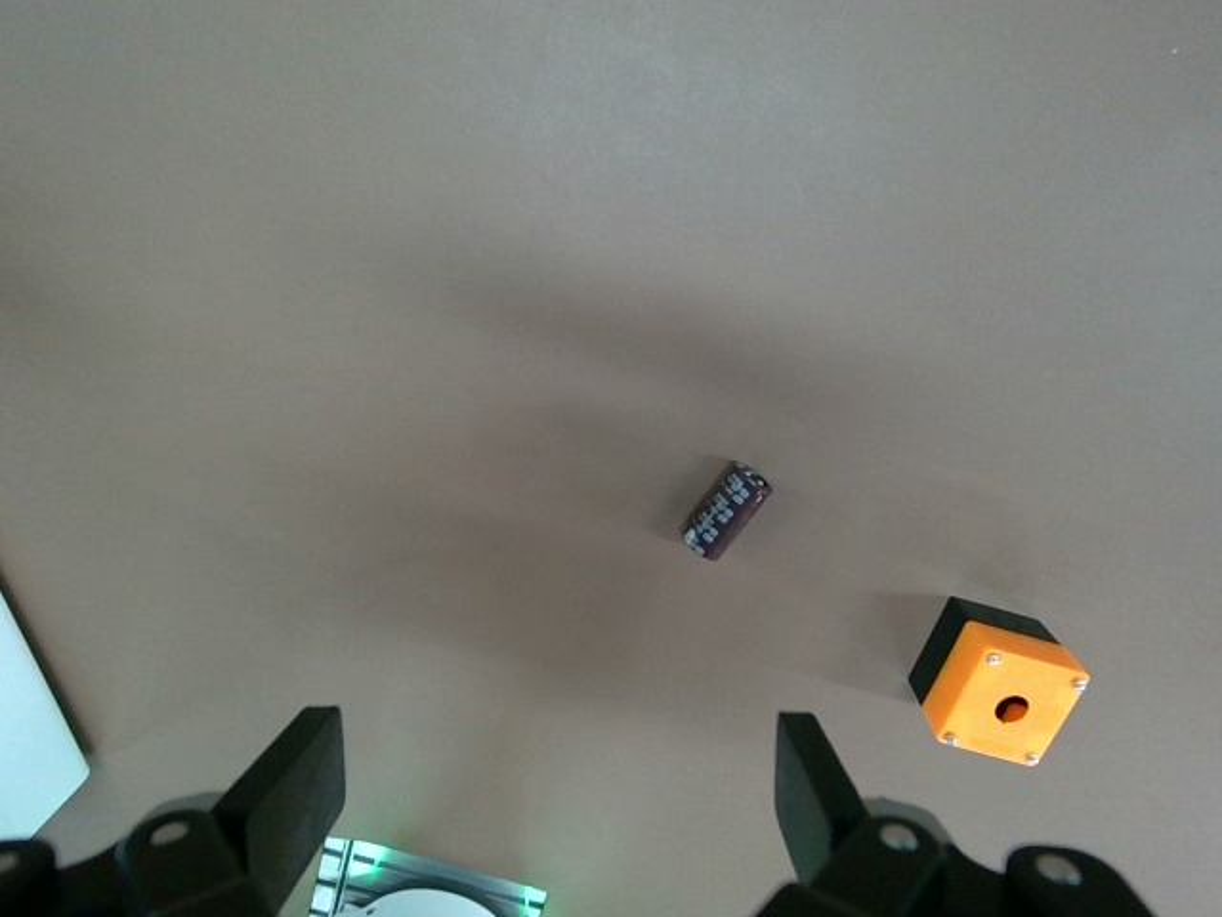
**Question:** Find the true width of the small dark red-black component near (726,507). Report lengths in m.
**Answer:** 0.032 m.

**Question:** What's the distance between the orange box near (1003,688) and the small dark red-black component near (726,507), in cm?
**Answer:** 21.1 cm.

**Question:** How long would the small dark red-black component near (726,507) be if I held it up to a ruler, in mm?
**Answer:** 64 mm.

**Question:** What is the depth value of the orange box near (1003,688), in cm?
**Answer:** 46.8 cm.

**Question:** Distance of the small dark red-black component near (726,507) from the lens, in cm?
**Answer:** 47.2 cm.

